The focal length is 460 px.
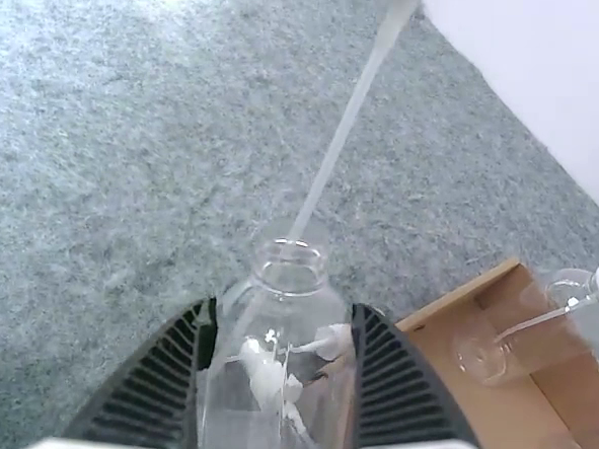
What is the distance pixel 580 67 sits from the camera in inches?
16.30

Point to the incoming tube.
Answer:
[341,134]

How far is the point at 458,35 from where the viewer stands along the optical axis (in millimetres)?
500

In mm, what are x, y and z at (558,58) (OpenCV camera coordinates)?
(242, -155, 426)

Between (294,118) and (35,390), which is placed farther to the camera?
(294,118)

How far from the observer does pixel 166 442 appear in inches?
3.24

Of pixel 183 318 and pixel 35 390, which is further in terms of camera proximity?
pixel 35 390

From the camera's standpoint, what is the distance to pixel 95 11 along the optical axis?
35.7cm

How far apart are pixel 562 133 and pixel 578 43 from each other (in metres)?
0.08

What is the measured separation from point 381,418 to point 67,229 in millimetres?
232

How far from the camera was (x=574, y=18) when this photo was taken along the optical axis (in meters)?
0.41

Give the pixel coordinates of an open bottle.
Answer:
(276, 287)

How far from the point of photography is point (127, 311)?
0.25m

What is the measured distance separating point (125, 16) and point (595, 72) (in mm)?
404

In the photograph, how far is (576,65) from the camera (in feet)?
1.36

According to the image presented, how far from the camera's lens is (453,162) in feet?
1.24

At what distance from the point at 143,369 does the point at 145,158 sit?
23.2 centimetres

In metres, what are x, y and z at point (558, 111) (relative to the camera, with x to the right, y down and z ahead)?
(0.248, -0.107, 0.435)

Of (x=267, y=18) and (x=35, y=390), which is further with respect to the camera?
(x=267, y=18)
